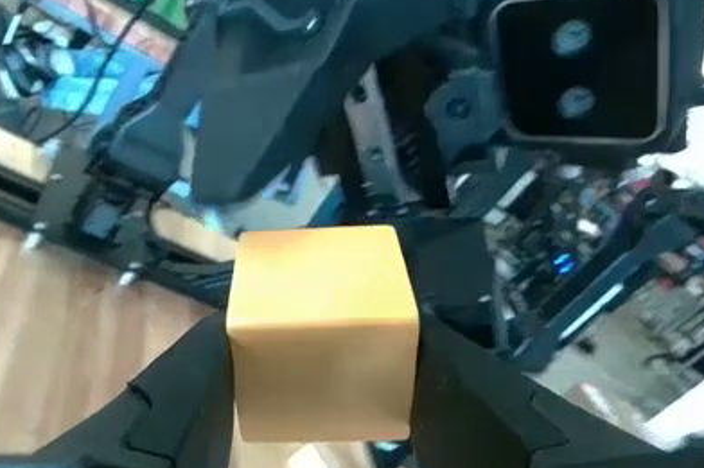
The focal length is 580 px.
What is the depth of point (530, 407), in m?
0.070
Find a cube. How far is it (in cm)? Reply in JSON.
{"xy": [320, 332], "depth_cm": 9.6}
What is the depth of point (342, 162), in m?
0.177
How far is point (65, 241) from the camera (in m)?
0.614
